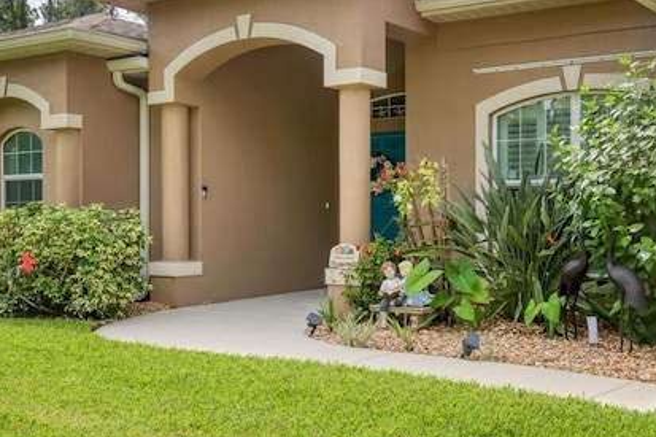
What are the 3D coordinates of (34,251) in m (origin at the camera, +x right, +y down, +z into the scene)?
(-3.35, 0.37, 9.34)

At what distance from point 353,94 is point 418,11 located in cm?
131

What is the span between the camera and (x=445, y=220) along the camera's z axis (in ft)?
28.0

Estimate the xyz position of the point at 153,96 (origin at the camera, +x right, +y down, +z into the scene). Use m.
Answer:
(-2.19, -1.54, 10.13)

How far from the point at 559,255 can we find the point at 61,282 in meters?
5.53

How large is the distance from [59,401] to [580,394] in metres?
3.37

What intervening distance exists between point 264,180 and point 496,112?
3732 mm

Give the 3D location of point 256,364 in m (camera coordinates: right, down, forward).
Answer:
(-0.55, 1.12, 6.25)

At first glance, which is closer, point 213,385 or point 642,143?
point 213,385

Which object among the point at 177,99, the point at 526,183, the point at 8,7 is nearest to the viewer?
the point at 526,183

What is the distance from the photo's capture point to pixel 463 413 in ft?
15.5

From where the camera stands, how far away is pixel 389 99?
37.0ft

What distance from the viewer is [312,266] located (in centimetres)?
1193

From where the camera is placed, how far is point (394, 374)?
582 cm

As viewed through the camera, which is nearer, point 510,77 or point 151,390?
point 151,390

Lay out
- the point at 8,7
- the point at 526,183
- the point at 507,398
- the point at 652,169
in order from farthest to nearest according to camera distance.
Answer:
the point at 8,7
the point at 526,183
the point at 652,169
the point at 507,398

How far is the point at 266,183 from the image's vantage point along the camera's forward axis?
36.9 ft

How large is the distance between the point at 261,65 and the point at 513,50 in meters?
3.89

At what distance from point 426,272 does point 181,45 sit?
4.37 metres

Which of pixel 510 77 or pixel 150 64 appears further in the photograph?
pixel 150 64

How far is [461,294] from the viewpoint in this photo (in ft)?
25.3

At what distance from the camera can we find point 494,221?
788cm

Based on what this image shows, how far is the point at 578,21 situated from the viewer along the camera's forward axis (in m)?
8.20
